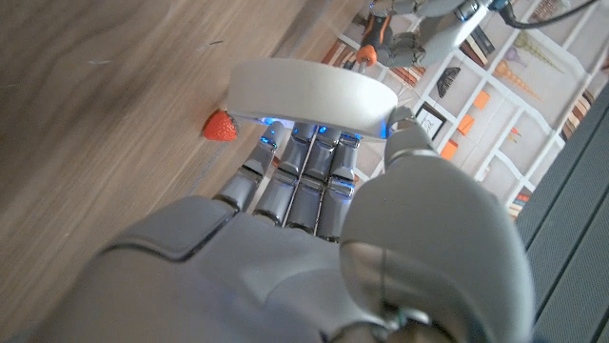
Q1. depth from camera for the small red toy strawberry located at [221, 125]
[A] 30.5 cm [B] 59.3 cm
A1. [A] 30.5 cm

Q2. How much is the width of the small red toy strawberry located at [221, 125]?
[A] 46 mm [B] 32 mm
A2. [A] 46 mm

